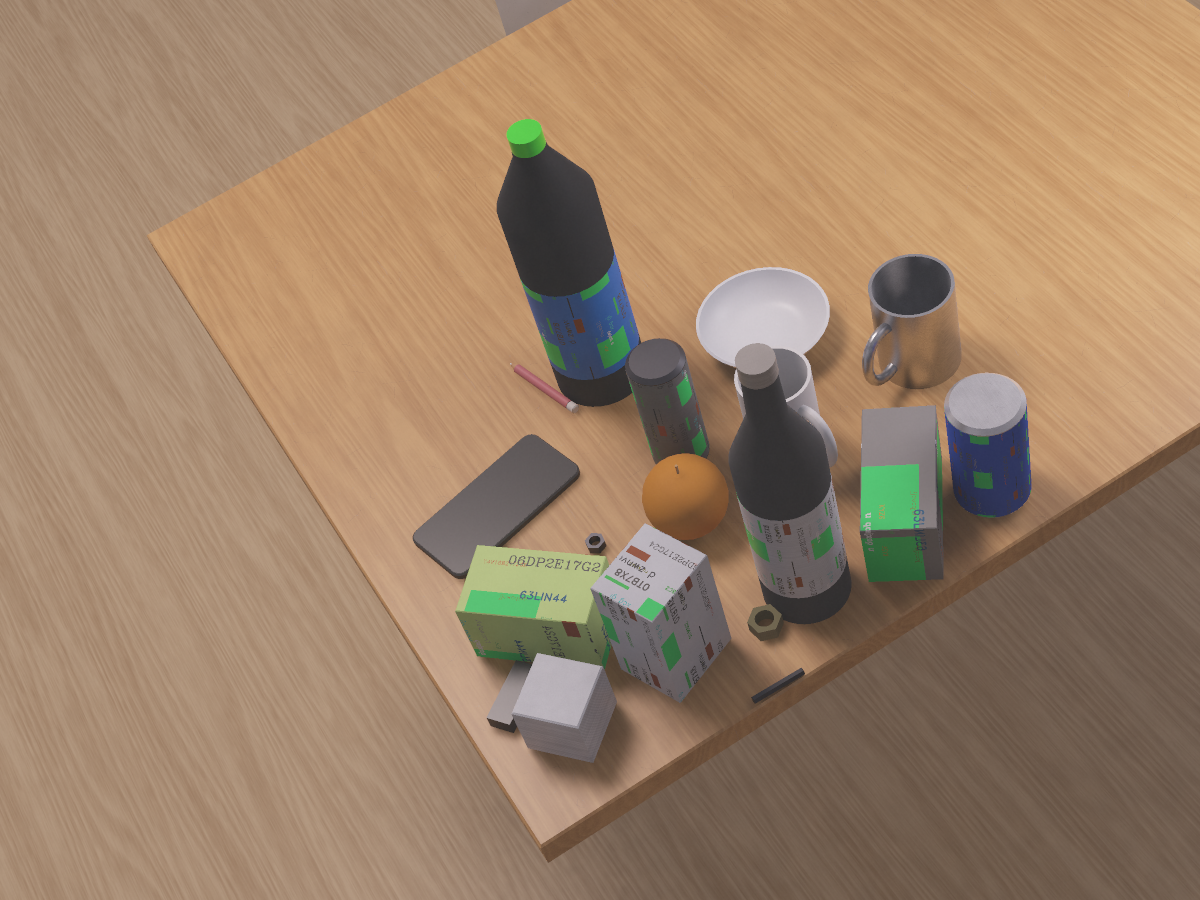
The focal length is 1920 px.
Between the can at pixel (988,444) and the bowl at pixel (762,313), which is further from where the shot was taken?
The bowl
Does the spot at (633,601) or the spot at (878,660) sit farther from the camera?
The spot at (878,660)
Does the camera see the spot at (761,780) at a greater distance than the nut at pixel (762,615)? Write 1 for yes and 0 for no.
1
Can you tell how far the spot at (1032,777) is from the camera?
About 8.1 feet
